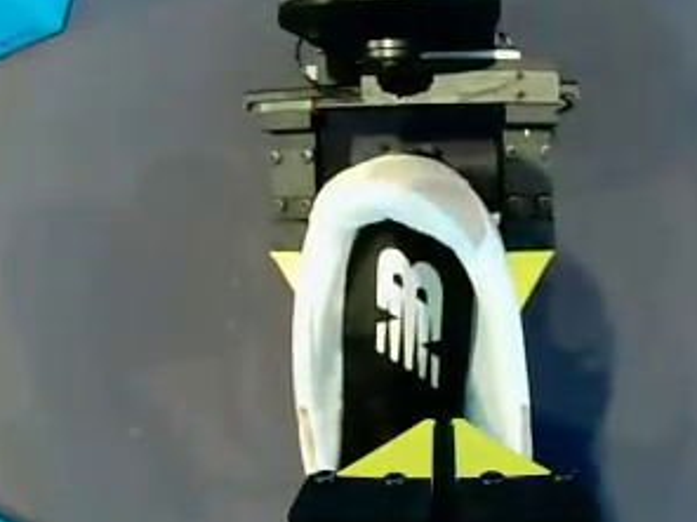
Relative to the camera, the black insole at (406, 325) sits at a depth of 0.215 meters.
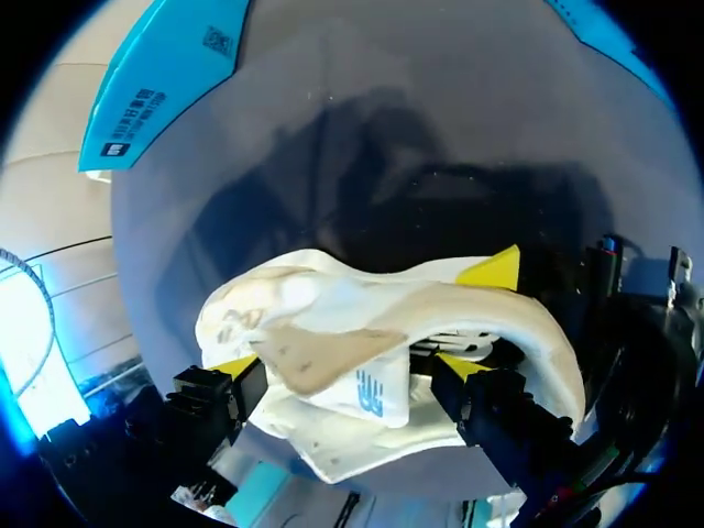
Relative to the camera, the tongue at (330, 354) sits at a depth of 0.082 meters.
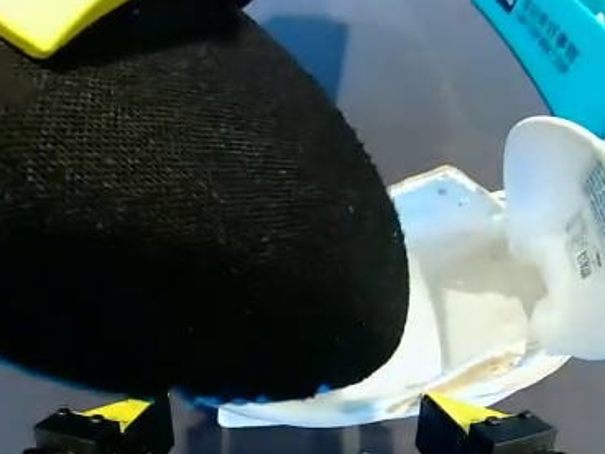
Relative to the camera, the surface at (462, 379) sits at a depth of 0.101 meters.
